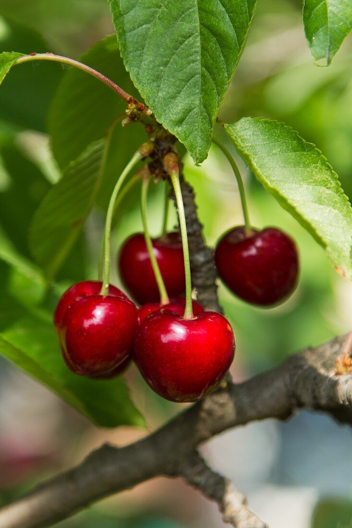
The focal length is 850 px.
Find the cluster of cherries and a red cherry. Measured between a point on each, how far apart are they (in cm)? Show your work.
Cluster of cherries: at (163, 313), depth ≈ 20.0 cm
Red cherry: at (184, 353), depth ≈ 19.4 cm
Gap in the image plane ≈ 1.0 cm
Depth gap = 20.0 − 19.4 = 0.6 cm
Straight-line distance = √(gap in the image plane² + depth gap²) = √(1.0² + 0.6²) = 1.2 cm
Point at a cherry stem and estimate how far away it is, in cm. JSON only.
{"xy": [182, 222], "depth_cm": 19.9}
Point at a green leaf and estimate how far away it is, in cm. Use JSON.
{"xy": [66, 210], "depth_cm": 24.0}
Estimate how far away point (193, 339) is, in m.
0.194
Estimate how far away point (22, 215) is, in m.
0.283
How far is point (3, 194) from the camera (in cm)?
28.2
